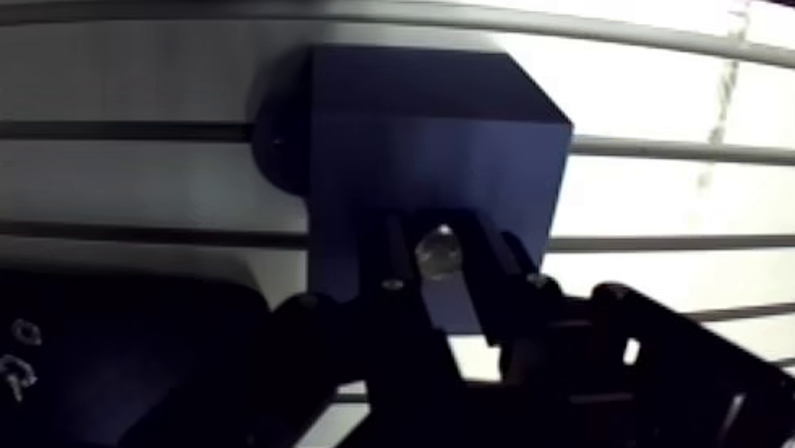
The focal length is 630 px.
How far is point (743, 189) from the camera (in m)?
0.26
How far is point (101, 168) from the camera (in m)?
0.25
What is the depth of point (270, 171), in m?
0.24
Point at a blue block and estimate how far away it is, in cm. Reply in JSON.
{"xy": [438, 130], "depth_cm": 16.7}
